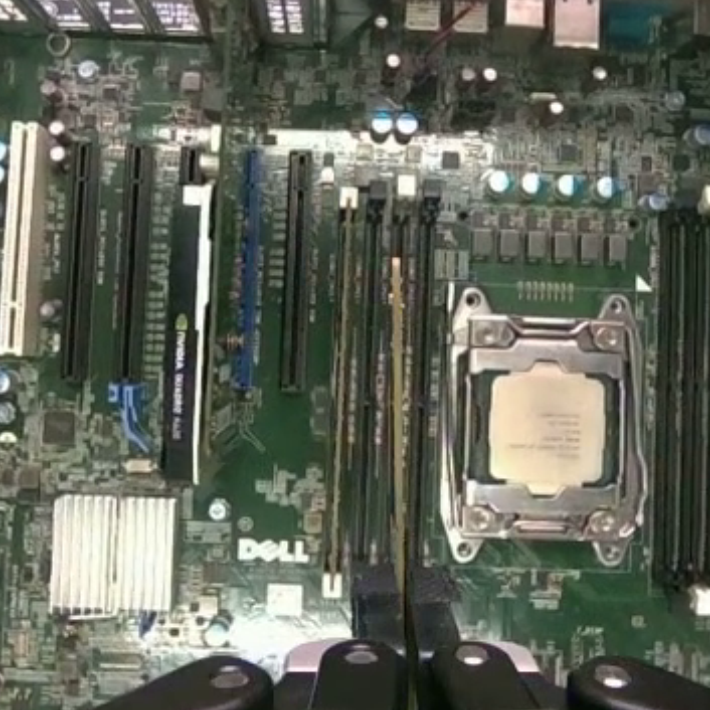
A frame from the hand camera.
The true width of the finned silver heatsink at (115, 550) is 0.043 metres.
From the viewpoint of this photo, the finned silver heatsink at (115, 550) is 0.288 metres away.
